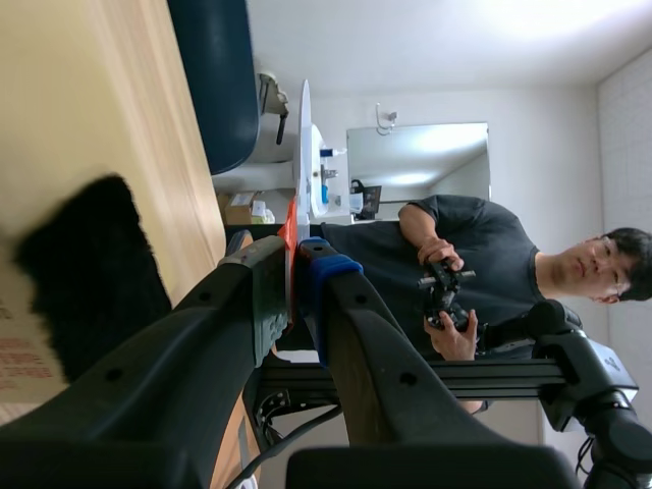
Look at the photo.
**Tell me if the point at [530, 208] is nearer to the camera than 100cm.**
no

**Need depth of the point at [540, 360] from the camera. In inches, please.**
32.8in

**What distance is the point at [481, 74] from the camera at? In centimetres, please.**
229.5cm

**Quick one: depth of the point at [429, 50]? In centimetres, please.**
202.1cm

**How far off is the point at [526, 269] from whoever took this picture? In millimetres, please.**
1125mm

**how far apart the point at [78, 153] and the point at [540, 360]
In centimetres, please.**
90.7cm

